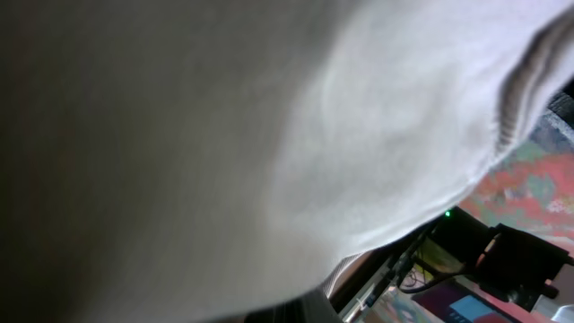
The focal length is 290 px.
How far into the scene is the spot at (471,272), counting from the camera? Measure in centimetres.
36.2 centimetres
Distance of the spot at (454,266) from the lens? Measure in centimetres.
38.3 centimetres
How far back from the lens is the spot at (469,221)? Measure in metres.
0.403 metres
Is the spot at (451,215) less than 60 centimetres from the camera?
yes
